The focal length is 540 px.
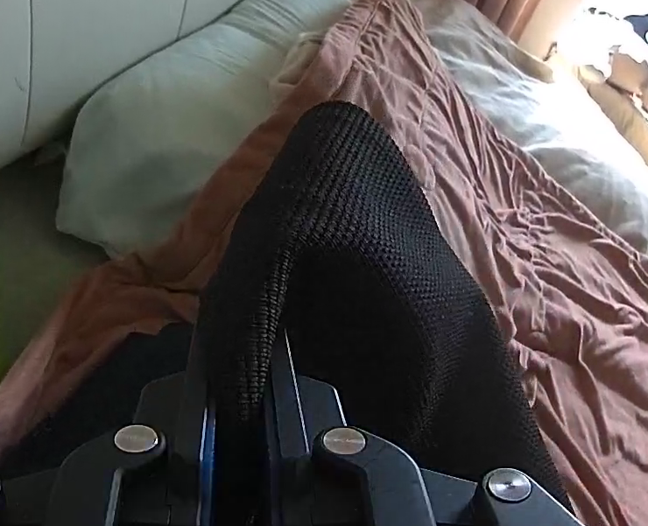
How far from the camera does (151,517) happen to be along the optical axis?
0.066 metres

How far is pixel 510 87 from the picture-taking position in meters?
1.056

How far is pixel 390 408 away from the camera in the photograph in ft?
0.396

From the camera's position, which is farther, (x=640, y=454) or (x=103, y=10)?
(x=640, y=454)

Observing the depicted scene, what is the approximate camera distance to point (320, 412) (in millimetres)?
90

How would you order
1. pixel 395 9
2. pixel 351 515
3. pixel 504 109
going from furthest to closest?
pixel 504 109, pixel 395 9, pixel 351 515

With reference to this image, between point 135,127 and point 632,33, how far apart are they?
1.740 meters

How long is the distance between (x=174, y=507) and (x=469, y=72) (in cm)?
102.7

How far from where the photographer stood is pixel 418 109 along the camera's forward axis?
596 millimetres

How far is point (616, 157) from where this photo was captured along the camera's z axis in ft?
3.742

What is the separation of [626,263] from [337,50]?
75.6cm

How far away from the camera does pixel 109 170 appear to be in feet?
1.320

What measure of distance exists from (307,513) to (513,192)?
2.842 ft

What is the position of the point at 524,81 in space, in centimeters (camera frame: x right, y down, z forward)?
(48.1, -40.2, 114.9)

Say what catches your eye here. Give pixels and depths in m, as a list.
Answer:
- brown quilted blanket (623, 331): 0.752 m
- pale pillow (177, 129): 0.413 m

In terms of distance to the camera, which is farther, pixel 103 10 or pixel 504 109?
pixel 504 109

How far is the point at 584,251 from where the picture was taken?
0.889 meters

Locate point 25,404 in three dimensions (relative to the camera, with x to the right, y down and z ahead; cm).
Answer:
(-17.1, 9.0, 27.6)
